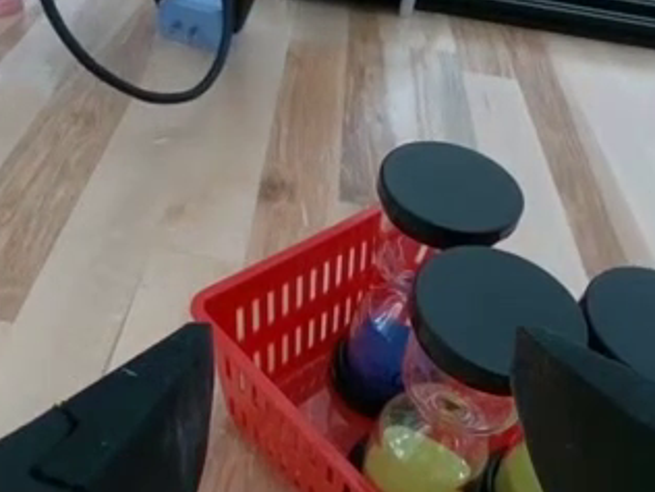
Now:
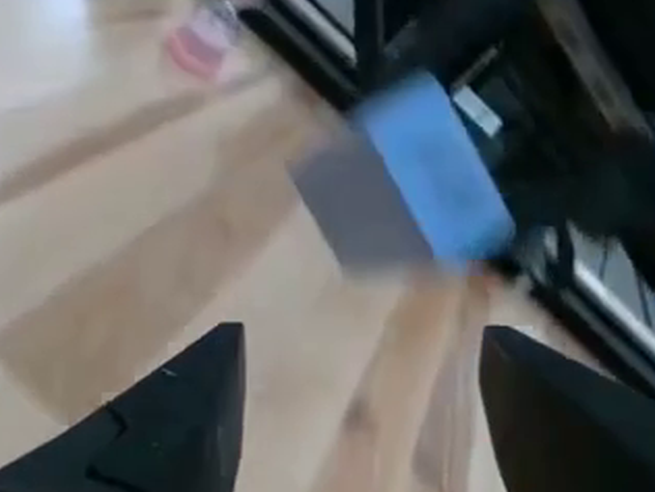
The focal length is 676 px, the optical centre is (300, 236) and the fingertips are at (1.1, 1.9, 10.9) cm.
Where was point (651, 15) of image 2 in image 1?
out of view
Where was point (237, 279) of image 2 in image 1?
[111, 146]
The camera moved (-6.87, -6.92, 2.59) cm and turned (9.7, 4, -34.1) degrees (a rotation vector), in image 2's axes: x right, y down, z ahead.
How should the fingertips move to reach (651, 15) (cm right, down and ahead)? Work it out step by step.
In image 1: out of view, so can't triangulate
Depth by eye ≈ 19.8 cm
Right of the camera = (x - centre x) · depth / focal length = (651 - 300) · 19.8 / 676 = 10.3 cm
Down from the camera = (y - centre y) · depth / focal length = (15 - 236) · 19.8 / 676 = -6.5 cm
Offset = (right, down, depth) - fingertips = (10.3, -6.5, 19.8) - (1.1, 1.9, 10.9) = (9.2, -8.4, 8.9) cm
Is that point where the fingertips would close? no
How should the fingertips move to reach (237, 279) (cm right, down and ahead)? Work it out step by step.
In image 1: (111, 146)
Lens distortion: small
Corrected for the turn = (111, 146) rotated by (-9.7, -4, 34.1) degrees = (117, 150)
Shift in y = 150 - 279 = -129 px
Pixels from centre = 150 - 236 = -86 px
Depth = (focal length · move down - pixels from centre · move ahead) / shift = (676 · (-6.92) - (-86) · 2.59) / (-129) = (-4677.92 - (-222.74)) / (-129) = -4455.18 / (-129) = 34.5 cm
Right of the camera = (x - centre x) · depth / focal length = (237 - 300) · 34.5 / 676 = -3.2 cm
Down from the camera = (y - centre y) · depth / focal length = (279 - 236) · 34.5 / 676 = 2.2 cm
Offset = (right, down, depth) - fingertips = (-3.2, 2.2, 34.5) - (1.1, 1.9, 10.9) = (-4.3, 0.3, 23.6) cm
Is that point where the fingertips would close? no
